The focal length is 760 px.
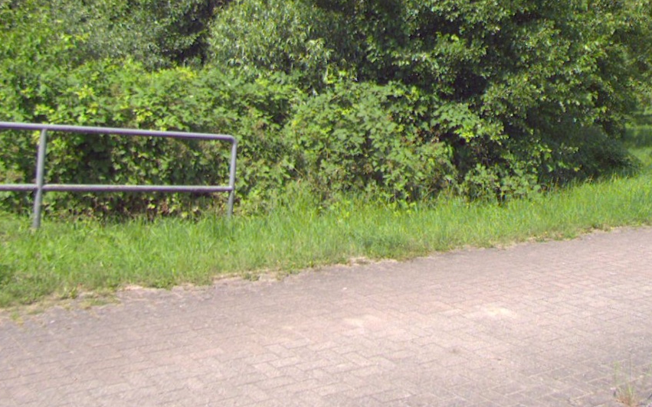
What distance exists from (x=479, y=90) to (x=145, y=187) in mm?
6075

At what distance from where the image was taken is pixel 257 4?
11.9 metres

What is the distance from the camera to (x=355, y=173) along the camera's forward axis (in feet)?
31.4

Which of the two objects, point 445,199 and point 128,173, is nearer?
point 128,173

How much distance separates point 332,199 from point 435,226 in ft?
7.73

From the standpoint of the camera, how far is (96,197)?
8.10 metres

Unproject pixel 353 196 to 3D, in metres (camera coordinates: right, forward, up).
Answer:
(0.33, 9.21, 0.08)

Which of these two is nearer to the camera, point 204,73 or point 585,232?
point 585,232

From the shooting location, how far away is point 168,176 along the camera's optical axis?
28.7 ft

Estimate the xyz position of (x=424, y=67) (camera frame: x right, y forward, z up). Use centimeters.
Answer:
(152, 1150, 200)

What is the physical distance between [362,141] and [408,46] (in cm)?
201

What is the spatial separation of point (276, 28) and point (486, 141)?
3.66m

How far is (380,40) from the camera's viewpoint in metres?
11.6

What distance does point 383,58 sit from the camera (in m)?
11.9

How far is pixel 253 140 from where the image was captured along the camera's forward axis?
31.2 ft

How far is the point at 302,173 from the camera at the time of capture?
962 centimetres

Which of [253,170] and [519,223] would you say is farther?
[253,170]

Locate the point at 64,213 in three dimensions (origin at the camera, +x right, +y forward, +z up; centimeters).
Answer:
(-267, 777, -9)

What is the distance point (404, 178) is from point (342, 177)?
28.4 inches

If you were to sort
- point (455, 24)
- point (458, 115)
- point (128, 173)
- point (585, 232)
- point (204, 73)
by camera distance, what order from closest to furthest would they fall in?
point (585, 232) → point (128, 173) → point (204, 73) → point (458, 115) → point (455, 24)

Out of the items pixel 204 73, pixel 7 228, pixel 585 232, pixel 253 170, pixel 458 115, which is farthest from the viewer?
pixel 458 115

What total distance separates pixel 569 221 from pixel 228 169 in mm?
3921

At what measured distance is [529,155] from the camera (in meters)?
11.5
